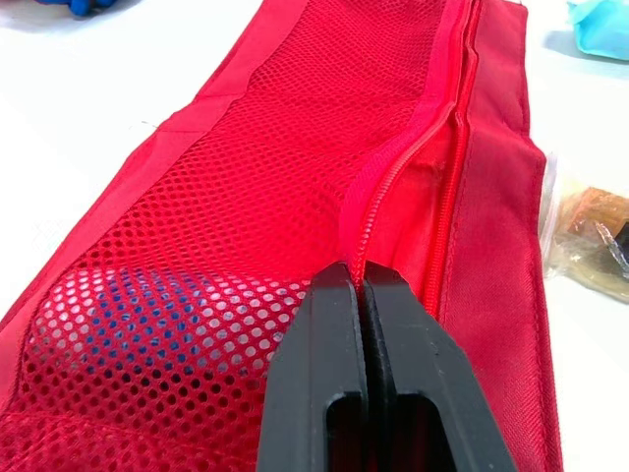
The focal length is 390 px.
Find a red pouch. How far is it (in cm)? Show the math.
Position in the image: (246, 147)
Edge pixels: (67, 236), (537, 236)
Apparent size = 537 − 67 = 470 px
Physical size ≈ 18.2 cm
Distance from the camera = focal length × physical size / apparent size = 390 × 18.2 / 470 = 15.1 cm
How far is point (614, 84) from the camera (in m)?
0.219
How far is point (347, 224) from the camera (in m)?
0.105
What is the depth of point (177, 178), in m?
0.155
